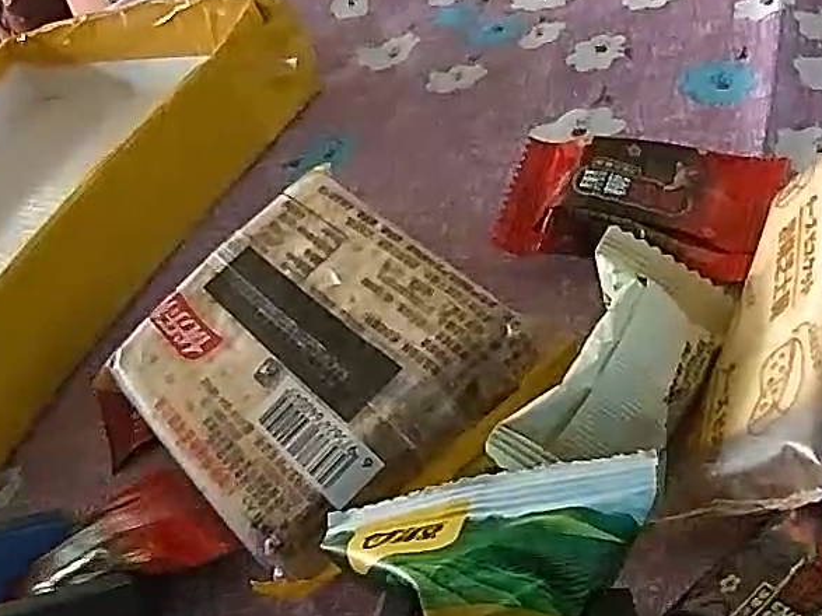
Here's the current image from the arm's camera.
Input: Assuming the beige biscuit packet at pixel (324, 352) and the green snack packet at pixel (503, 560) were identical in real size, which would cover more pixels, the beige biscuit packet at pixel (324, 352) or the green snack packet at pixel (503, 560)?
Output: the green snack packet
Input: First claim: the green snack packet at pixel (503, 560) is not nearer the camera than the beige biscuit packet at pixel (324, 352). Second claim: the beige biscuit packet at pixel (324, 352) is not nearer the camera than the green snack packet at pixel (503, 560). Which is accurate, the first claim or the second claim?
Output: the second claim
Input: If a line-scan sensor read this frame column by column starting from the right edge, which would it capture first, the green snack packet at pixel (503, 560) or the beige biscuit packet at pixel (324, 352)?
Output: the green snack packet
Input: A sideways reach starts at the green snack packet at pixel (503, 560) and ends at the beige biscuit packet at pixel (324, 352). Which image direction is that, left or right?
Output: left
